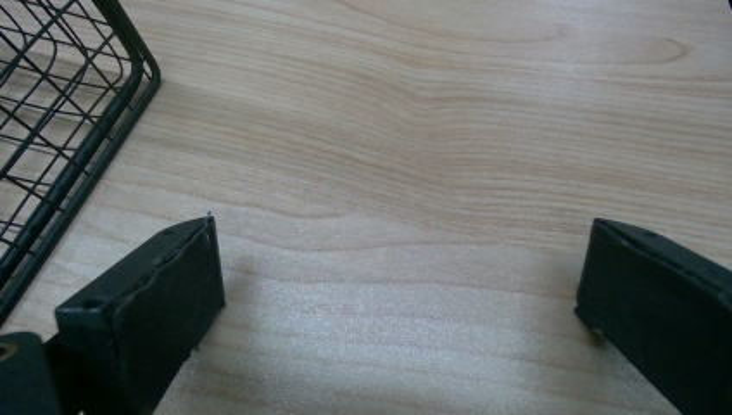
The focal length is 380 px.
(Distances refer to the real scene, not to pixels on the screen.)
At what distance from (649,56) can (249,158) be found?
145 mm

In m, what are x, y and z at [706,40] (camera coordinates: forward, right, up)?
(0.138, 0.126, 0.061)

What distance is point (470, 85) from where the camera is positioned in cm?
12.8

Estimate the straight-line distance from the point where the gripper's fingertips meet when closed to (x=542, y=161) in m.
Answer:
0.049

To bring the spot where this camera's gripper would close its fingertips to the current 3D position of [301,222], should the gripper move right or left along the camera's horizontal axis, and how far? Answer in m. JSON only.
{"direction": "left", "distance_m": 0.027}

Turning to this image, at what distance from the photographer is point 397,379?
0.283ft

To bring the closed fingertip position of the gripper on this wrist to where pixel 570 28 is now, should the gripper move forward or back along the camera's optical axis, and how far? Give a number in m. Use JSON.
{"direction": "forward", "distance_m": 0.029}

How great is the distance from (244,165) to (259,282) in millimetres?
38

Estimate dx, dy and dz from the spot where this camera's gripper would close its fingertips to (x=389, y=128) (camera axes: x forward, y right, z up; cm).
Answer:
(0.7, -0.1, 3.1)

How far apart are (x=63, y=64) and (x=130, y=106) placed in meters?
0.035

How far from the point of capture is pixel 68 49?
0.447ft

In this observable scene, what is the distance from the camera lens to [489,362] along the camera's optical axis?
8.8cm

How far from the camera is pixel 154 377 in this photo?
0.062 metres

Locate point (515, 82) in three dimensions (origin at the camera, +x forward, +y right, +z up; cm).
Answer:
(12.9, 5.2, 4.3)

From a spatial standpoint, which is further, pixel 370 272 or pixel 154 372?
pixel 370 272

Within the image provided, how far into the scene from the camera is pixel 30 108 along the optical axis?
0.124 meters

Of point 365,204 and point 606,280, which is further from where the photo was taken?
point 365,204

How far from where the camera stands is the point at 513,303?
0.094 meters

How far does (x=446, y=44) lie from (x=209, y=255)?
0.111 metres

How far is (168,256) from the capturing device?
2.62 inches

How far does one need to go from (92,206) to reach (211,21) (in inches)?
3.26

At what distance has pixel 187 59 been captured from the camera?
5.32 inches

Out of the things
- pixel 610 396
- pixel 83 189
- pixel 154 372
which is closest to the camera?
pixel 154 372

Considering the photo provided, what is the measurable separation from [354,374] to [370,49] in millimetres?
109

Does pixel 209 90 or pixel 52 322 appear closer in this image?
pixel 52 322

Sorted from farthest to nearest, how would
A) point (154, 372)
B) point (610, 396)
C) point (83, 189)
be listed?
1. point (83, 189)
2. point (610, 396)
3. point (154, 372)

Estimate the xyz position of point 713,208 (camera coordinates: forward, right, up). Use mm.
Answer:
(105, 98, 0)
